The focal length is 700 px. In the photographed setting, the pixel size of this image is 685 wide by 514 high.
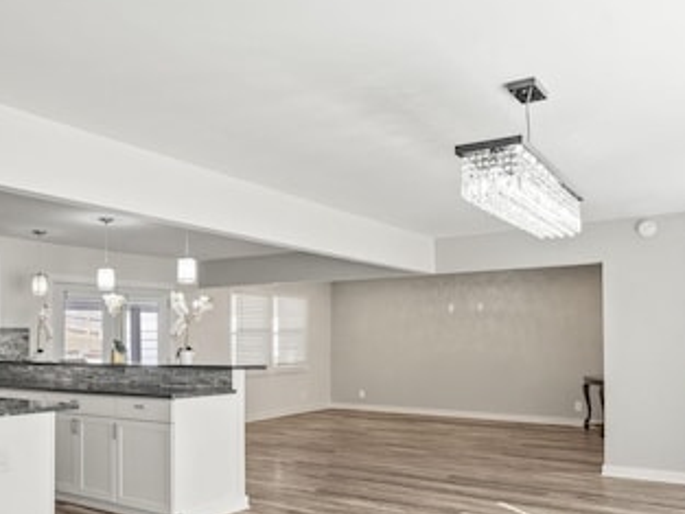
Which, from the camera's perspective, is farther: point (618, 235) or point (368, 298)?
point (368, 298)

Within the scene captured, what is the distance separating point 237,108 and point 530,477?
14.4ft

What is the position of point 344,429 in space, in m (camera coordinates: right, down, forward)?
(0.02, 2.30, 9.06)

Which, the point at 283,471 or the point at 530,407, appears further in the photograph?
the point at 530,407

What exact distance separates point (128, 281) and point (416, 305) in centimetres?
461

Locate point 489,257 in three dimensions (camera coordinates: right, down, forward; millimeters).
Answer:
(1452, 24, 7160)

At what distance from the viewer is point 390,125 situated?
3.66 metres

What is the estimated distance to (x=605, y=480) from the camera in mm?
6014

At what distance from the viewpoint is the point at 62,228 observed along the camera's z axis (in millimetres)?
6474

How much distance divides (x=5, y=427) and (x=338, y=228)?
126 inches

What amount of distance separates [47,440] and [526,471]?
4392 millimetres

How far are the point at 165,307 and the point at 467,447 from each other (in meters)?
4.15

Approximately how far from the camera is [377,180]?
490cm

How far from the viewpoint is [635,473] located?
6.06m

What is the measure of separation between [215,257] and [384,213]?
10.6ft

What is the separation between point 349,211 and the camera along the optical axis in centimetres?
601

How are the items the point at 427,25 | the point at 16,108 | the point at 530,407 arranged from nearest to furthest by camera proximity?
the point at 427,25
the point at 16,108
the point at 530,407

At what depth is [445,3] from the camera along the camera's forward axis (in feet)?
7.83

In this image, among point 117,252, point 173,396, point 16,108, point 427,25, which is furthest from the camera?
point 117,252

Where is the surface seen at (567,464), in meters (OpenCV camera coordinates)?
(2.16, 2.02, 6.72)

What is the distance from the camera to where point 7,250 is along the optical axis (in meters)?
6.98

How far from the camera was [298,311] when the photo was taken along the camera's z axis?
1095cm

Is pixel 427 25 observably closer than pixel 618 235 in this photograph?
Yes
